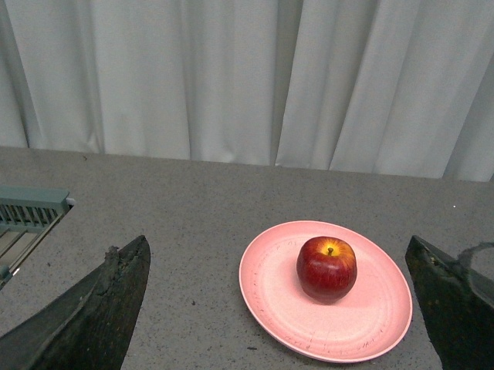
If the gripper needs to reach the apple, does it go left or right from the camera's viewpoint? Right
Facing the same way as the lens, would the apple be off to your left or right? Right
